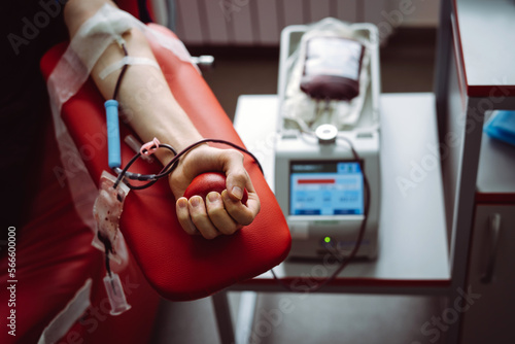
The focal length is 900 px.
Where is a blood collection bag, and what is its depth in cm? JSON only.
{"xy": [332, 68], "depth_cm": 145.3}
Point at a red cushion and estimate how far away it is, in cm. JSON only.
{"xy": [157, 202], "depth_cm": 108.2}
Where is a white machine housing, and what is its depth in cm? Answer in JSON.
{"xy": [337, 151], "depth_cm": 135.1}
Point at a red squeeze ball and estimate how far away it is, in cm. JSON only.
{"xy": [209, 185], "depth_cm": 103.5}
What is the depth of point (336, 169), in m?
1.357
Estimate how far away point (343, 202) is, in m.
1.360
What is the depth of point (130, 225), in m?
1.068
